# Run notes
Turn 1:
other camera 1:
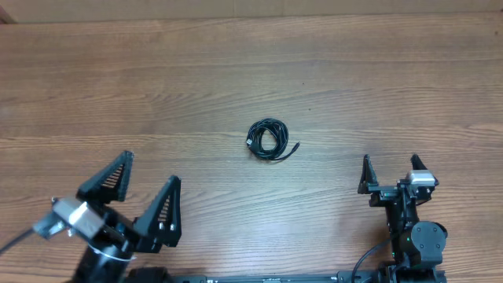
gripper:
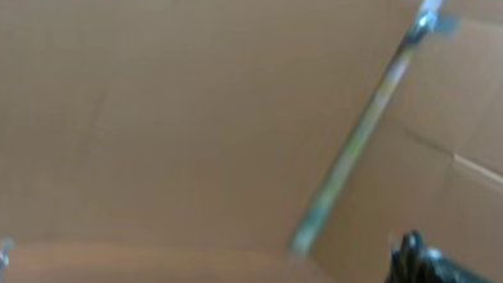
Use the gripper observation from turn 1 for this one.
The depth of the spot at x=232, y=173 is 0.966 meters.
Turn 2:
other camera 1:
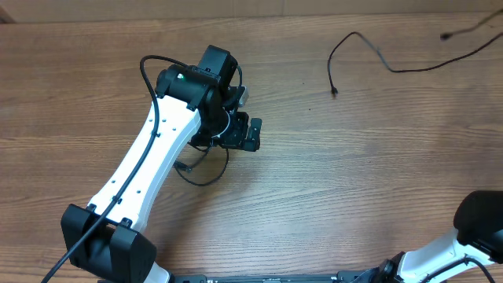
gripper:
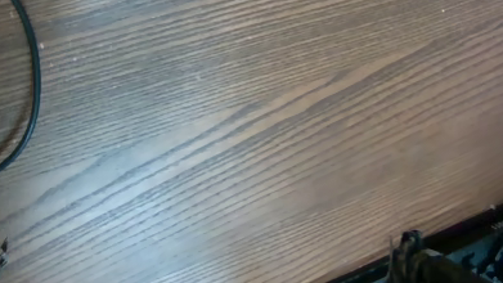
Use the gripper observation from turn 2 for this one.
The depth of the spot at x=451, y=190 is 0.428 meters.
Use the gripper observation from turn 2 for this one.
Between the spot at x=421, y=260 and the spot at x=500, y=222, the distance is 0.407 meters.
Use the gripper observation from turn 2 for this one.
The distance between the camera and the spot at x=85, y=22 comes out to 0.226 meters.
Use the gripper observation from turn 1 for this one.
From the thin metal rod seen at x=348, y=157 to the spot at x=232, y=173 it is 0.380 meters.
